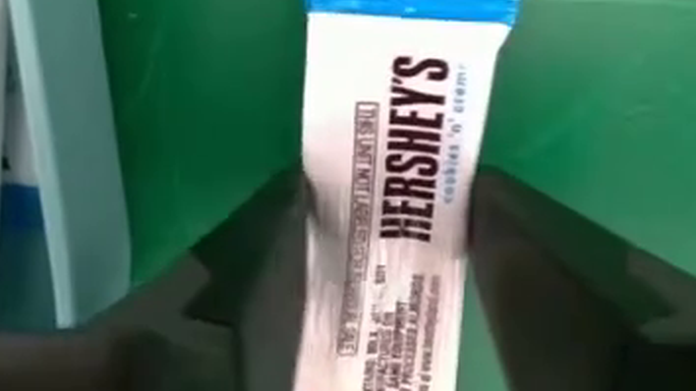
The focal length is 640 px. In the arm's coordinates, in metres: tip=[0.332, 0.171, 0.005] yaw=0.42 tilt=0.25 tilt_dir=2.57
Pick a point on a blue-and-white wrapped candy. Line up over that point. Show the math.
Blue-and-white wrapped candy: at (402, 199)
Going straight down, the gripper lands at: (380, 208)
Gap right in the image: about 0.003 m
Gap up in the image: about 0.003 m
Image right, in the arm's axes = (cos(yaw), sin(yaw)) = (cos(0.42), sin(0.42)) = (0.913, 0.408)
Image up, in the arm's axes = (-sin(yaw), cos(yaw)) = (-0.408, 0.913)
Move = gap right * image right + gap up * image up = 0.003 * (0.913, 0.408) + 0.003 * (-0.408, 0.913) = (0.002, 0.004) m
Goal = tip + move = (0.332, 0.171) + (0.002, 0.004) = (0.334, 0.175) m
Length of the move = sqrt(0.002^2 + 0.004^2) = 0.004 m
Lined up before the move (within 0.02 m)? 0.004 < 0.02, so yes
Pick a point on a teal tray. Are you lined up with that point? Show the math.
Teal tray: at (48, 42)
Going straight down, the gripper lands at: (380, 208)
Gap right in the image: about -0.042 m
Gap up in the image: about 0.030 m
Image right, in the arm's axes = (cos(yaw), sin(yaw)) = (cos(0.42), sin(0.42)) = (0.913, 0.408)
Image up, in the arm's axes = (-sin(yaw), cos(yaw)) = (-0.408, 0.913)
Move = gap right * image right + gap up * image up = -0.042 * (0.913, 0.408) + 0.030 * (-0.408, 0.913) = (-0.051, 0.010) m
Goal = tip + move = (0.332, 0.171) + (-0.051, 0.010) = (0.281, 0.181) m
Length of the move = sqrt((-0.051)^2 + 0.010^2) = 0.052 m
Lined up (within 0.02 m)? 0.052 >= 0.02, so no
